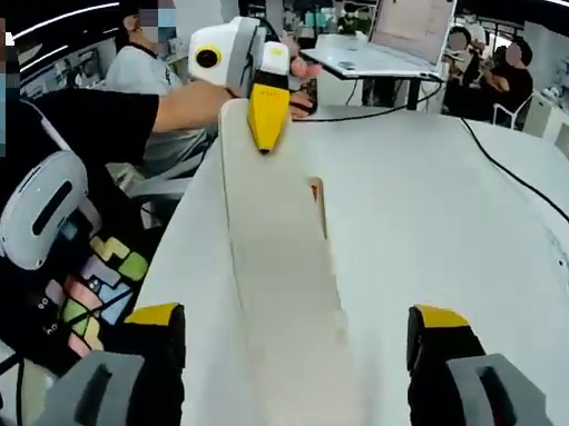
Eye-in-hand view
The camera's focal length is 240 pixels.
[request] Estimate the camera's range to the white table at pixel (445, 226). (Unit: m) A rough figure will do.
[reply] 0.24
[request] Tell me whether the pale lid at pixel (284, 304) is closer to the camera than point (413, 33).
[reply] Yes.
[request] Find the depth of point (180, 280). (Unit: m) A rough figure will do.
[reply] 0.23
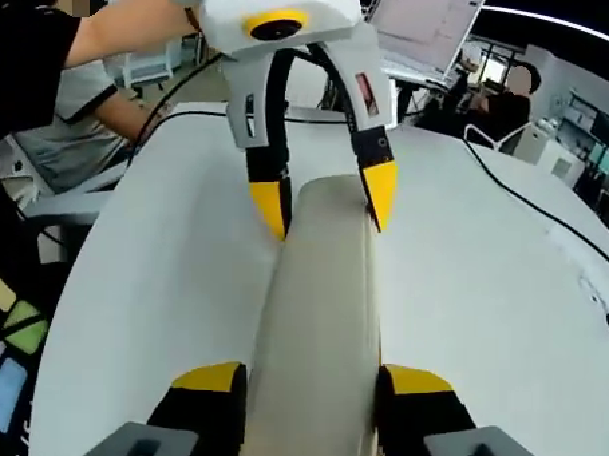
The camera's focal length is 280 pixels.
[request] Estimate the camera's range to point (411, 377). (Unit: m) A rough figure will do.
[reply] 0.09
[request] Tell me whether the case at pixel (315, 361) is closer to the camera than point (406, 178).
[reply] Yes.
[request] Find the depth of point (141, 334). (Unit: m) A rough figure will do.
[reply] 0.14
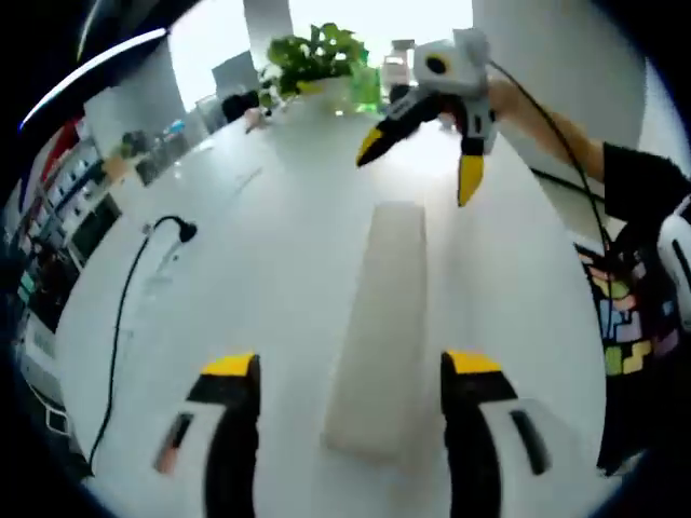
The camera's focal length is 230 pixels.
[request] Estimate the camera's range to the white table at pixel (259, 281). (Unit: m) A rough figure will do.
[reply] 0.23
[request] Tell me whether point (497, 163) is closer to the camera than point (337, 419).
[reply] No.
[request] Find the depth of point (520, 221). (Unit: m) A rough figure will do.
[reply] 0.25
